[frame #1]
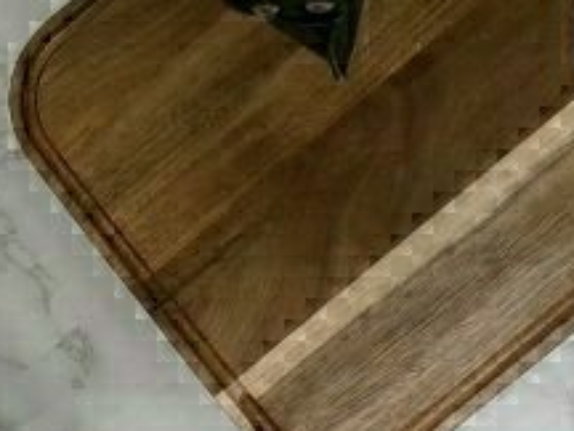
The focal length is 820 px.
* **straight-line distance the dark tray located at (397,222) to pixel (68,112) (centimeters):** 19.1
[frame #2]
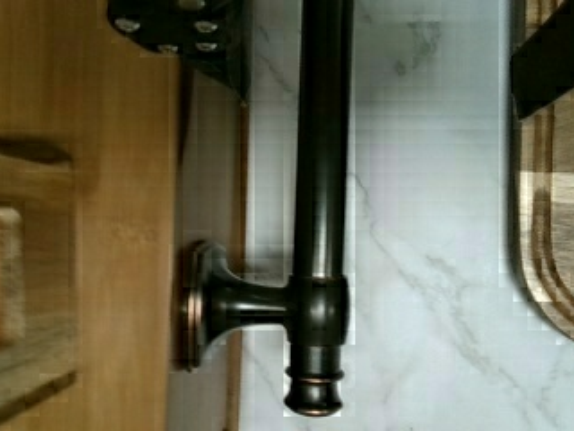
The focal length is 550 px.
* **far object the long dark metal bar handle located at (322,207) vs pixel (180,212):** long dark metal bar handle located at (322,207)
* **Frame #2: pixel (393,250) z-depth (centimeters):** 30.1
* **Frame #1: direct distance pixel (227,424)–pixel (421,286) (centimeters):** 12.8
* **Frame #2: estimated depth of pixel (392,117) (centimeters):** 30.0
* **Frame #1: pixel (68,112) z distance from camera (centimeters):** 45.8
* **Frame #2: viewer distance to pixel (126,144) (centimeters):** 18.7
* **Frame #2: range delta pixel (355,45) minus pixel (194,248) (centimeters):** 8.7
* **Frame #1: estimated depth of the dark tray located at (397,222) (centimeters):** 42.9
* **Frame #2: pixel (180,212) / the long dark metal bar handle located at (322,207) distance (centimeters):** 5.9
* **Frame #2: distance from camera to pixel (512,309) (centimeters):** 29.3
